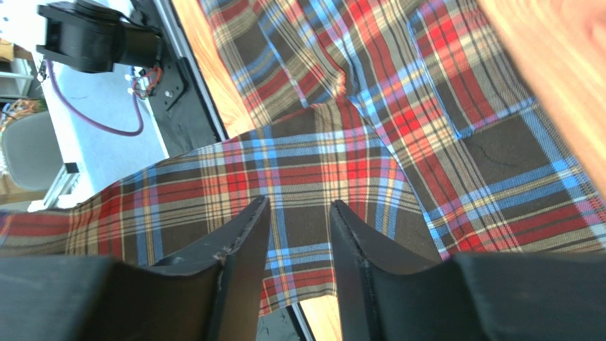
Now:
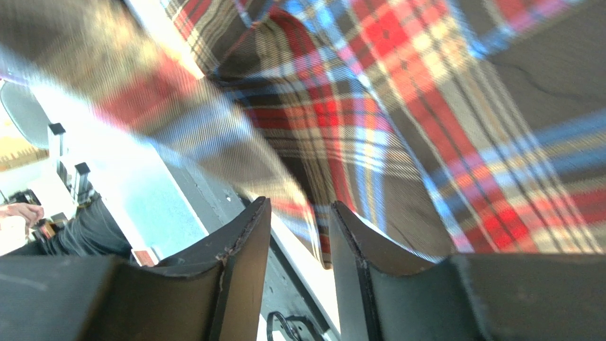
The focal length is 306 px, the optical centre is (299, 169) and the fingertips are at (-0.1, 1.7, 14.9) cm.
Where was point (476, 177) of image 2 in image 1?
[455, 211]
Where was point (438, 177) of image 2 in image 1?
[432, 212]
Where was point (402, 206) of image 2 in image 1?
[408, 230]
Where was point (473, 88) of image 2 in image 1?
[455, 157]
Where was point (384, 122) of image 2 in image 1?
[401, 175]
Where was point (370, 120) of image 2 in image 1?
[392, 173]
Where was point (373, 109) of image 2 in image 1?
[395, 166]
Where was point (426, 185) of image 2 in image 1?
[424, 217]
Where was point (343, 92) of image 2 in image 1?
[374, 155]
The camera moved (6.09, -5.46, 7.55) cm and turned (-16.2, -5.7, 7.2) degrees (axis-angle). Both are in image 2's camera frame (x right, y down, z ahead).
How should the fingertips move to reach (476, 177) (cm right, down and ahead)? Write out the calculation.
Same point in image 1: (455, 211)
Lens distortion: small
Without the rotation = (455, 211) rotated by (16.2, 5.7, -7.2) degrees = (496, 100)
Shift in y = 100 - 177 = -77 px
Pixels from centre = 100 - 169 = -69 px
Depth = (focal length · move down - pixels from centre · move ahead) / shift = (306 · (-5.46) - (-69) · 7.55) / (-77) = (-1670.76 - (-520.95)) / (-77) = -1149.81 / (-77) = 14.9 cm
Right of the camera = (x - centre x) · depth / focal length = (476 - 299) · 14.9 / 306 = 8.6 cm
Down from the camera = (y - centre y) · depth / focal length = (177 - 169) · 14.9 / 306 = 0.4 cm
From the fingertips = (right, down, depth) - fingertips = (8.6, 0.4, 14.9) - (-0.1, 1.7, 14.9) = (8.7, -1.3, 0.0) cm
If I closed now, would that point be between the fingertips? no
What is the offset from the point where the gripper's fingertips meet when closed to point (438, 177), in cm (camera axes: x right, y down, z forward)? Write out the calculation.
Same point in image 1: (432, 212)
Lens distortion: small
Without the rotation = (432, 212) rotated by (16.2, 5.7, -7.2) degrees = (470, 105)
Shift in y = 105 - 177 = -72 px
Pixels from centre = 105 - 169 = -64 px
Depth = (focal length · move down - pixels from centre · move ahead) / shift = (306 · (-5.46) - (-64) · 7.55) / (-72) = (-1670.76 - (-483.2)) / (-72) = -1187.56 / (-72) = 16.5 cm
Right of the camera = (x - centre x) · depth / focal length = (438 - 299) · 16.5 / 306 = 7.5 cm
Down from the camera = (y - centre y) · depth / focal length = (177 - 169) · 16.5 / 306 = 0.4 cm
From the fingertips = (right, down, depth) - fingertips = (7.5, 0.4, 16.5) - (-0.1, 1.7, 14.9) = (7.6, -1.3, 1.6) cm
If I closed now, would that point be between the fingertips? no
